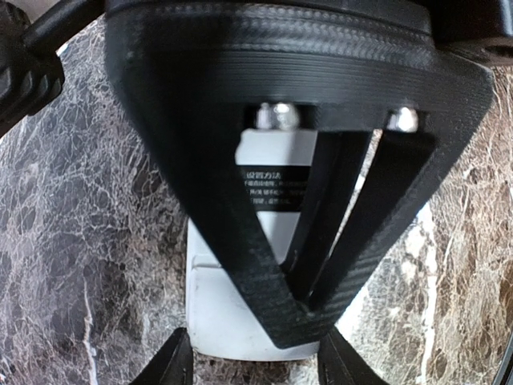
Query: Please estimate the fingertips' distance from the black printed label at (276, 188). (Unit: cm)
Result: About 5.7 cm from the black printed label at (276, 188).
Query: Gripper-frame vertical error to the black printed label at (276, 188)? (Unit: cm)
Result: For the arm to point straight at the black printed label at (276, 188), its up/down shift in gripper coordinates is 4.9 cm up.
